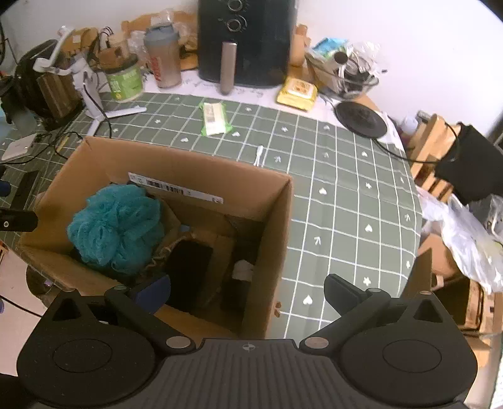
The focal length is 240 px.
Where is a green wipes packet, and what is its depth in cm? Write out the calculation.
Location: (214, 118)
Edge pixels: (202, 119), (227, 119)
Size in pixels = 227 - 202 = 25 px
Physical size ~ 5.1 cm
Distance = focal length * physical size / size in pixels = 240 * 5.1 / 25 = 49.0 cm
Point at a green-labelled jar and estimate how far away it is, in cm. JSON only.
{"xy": [124, 80], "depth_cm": 46.8}
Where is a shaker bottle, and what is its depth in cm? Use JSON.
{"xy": [163, 57], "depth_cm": 45.2}
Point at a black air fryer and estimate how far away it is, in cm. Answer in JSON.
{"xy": [248, 41], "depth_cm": 43.6}
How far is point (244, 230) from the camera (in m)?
0.30
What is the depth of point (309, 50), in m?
0.45
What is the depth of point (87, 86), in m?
0.36
